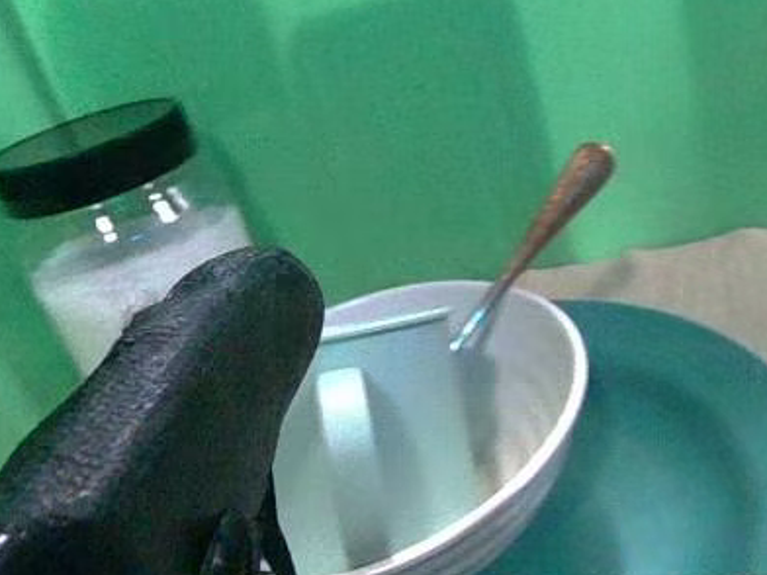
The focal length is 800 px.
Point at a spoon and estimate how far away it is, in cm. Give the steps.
Location: (593, 163)
Endpoints: (470, 346), (603, 145)
Apparent size = √((603 − 470)² + (346 − 145)²) = 241 px
Physical size ≈ 9.4 cm
Depth = focal length × physical size / apparent size = 800 × 9.4 / 241 = 31.2 cm
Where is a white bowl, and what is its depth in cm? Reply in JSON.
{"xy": [523, 378], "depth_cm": 28.9}
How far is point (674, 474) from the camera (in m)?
0.281
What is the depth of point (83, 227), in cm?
36.0
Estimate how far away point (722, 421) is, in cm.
28.3
